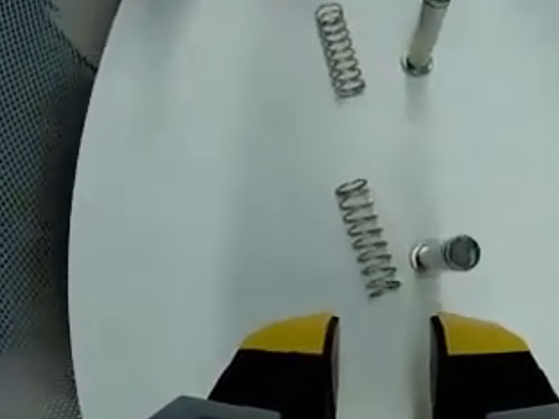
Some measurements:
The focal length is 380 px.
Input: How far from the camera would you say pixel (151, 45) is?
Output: ~8.2 inches.
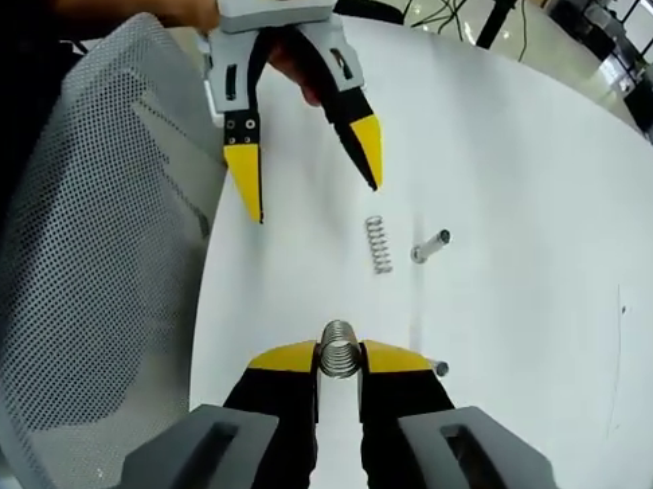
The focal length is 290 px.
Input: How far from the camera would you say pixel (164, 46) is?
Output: ~6.8 inches.
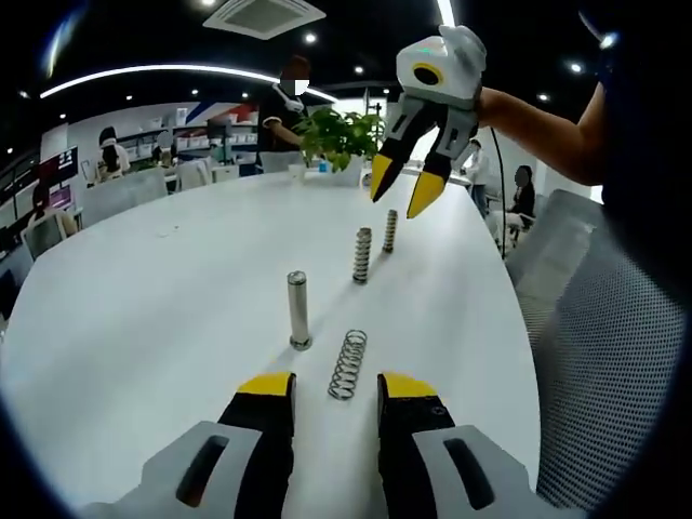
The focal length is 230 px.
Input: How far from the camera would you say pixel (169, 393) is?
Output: ~4.0 inches.
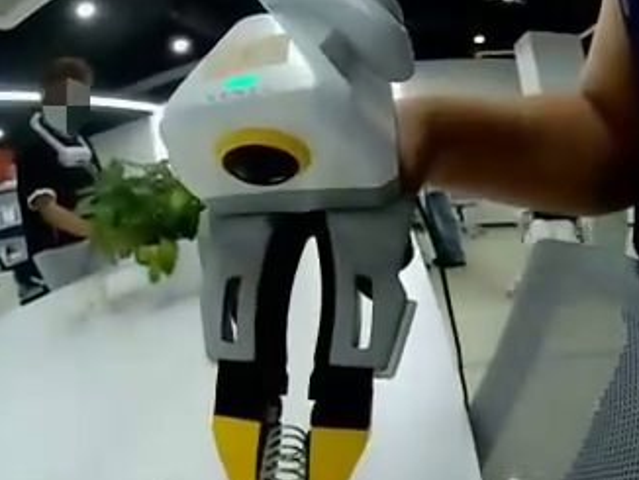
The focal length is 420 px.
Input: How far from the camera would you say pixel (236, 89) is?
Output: ~4.2 inches.
